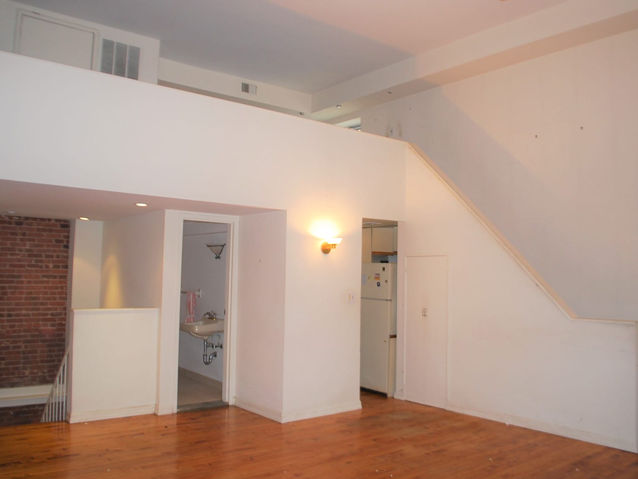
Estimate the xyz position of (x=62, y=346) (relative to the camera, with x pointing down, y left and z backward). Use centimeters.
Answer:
(150, 360, -744)

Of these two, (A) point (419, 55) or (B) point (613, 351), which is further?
(A) point (419, 55)

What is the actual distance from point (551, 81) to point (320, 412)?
479 centimetres

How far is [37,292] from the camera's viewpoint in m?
7.35

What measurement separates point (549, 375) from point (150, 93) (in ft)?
15.2

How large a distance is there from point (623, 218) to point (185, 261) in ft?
19.2

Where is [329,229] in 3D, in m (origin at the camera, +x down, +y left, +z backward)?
(-0.11, -0.11, -5.95)

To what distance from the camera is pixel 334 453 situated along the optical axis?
454 centimetres

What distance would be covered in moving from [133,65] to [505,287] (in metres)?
5.54

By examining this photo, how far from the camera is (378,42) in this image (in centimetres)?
719

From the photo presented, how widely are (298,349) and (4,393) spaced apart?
4.22 m

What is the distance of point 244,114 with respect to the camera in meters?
5.31

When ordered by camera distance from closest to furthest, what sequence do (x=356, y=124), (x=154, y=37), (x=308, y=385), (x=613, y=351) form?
(x=613, y=351)
(x=308, y=385)
(x=154, y=37)
(x=356, y=124)

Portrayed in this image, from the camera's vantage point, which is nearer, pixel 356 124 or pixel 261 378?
pixel 261 378

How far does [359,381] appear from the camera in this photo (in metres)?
6.58

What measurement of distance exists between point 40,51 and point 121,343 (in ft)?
12.2

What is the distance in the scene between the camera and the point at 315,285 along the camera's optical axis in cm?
580

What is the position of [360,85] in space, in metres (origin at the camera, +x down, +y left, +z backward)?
(-2.49, -0.67, -8.50)

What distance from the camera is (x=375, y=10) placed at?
6.29 m

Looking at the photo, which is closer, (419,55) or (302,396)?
(302,396)

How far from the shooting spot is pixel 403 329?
259 inches

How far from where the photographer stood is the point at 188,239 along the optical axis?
26.0ft

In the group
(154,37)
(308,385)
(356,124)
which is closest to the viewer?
(308,385)
